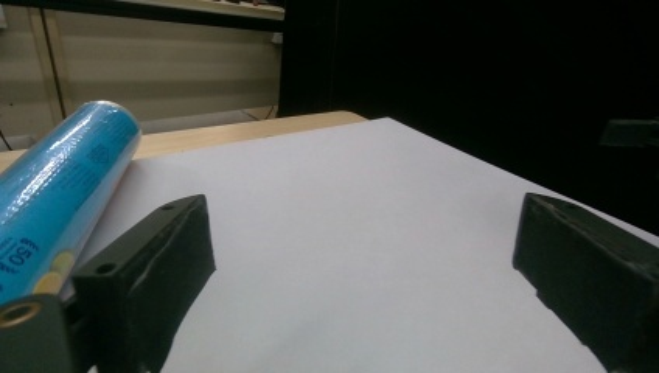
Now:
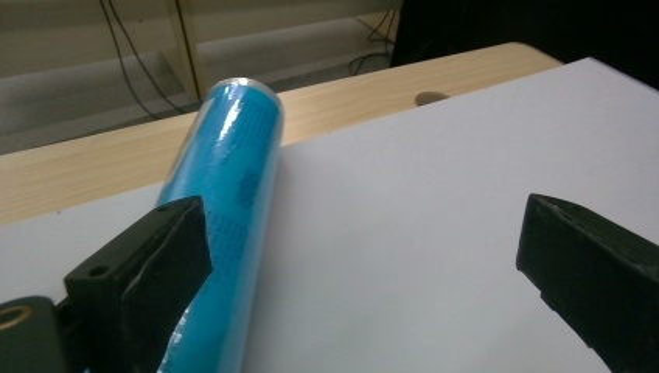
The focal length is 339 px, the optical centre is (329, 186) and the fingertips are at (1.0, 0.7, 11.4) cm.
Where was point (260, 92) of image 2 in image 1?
[122, 112]
